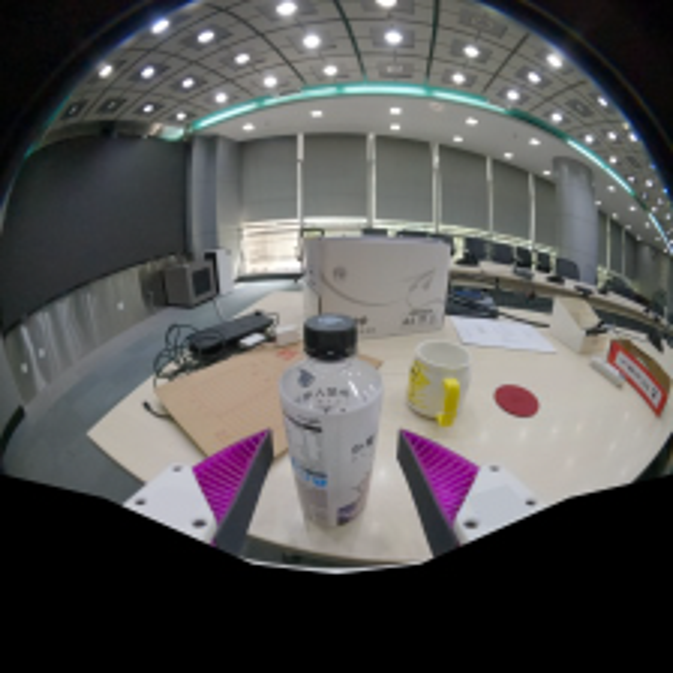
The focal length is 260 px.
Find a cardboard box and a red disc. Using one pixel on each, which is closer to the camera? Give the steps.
Cardboard box: pixel (386, 286), depth ≈ 54.4 cm
Red disc: pixel (515, 401), depth ≈ 35.2 cm
Compare the depths: 35.2 < 54.4
Closer: red disc
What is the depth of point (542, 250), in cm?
481.2
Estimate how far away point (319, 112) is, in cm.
296.9
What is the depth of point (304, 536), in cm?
18.3
